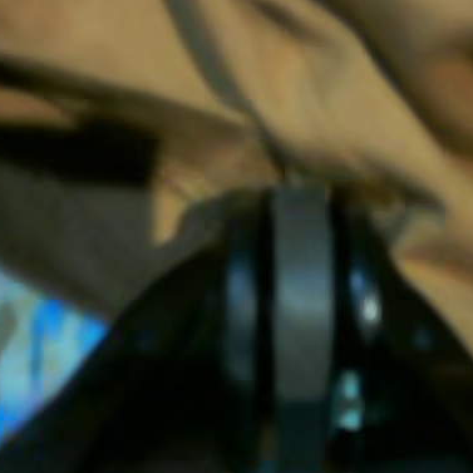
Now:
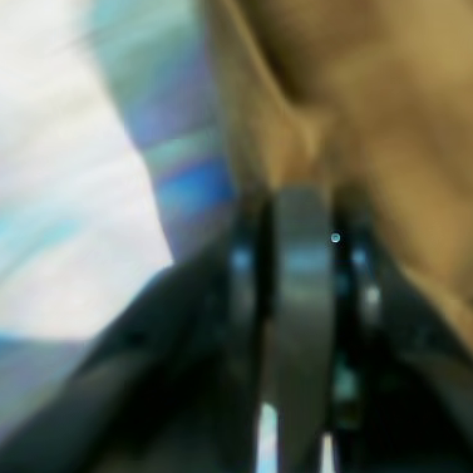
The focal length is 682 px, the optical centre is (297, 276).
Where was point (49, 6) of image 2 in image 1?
out of view
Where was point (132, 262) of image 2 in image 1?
out of view
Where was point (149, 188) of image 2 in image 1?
out of view
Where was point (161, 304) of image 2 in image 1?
on the gripper
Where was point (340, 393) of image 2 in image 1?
on the gripper
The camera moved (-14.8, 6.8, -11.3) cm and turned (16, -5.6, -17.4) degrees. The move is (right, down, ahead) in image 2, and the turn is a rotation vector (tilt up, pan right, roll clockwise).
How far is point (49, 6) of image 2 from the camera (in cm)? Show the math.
In image 1: out of view, so can't triangulate
Depth by eye ≈ 18.9 cm
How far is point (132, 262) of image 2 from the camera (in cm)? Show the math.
In image 1: out of view, so can't triangulate
Depth by eye ≈ 18.9 cm
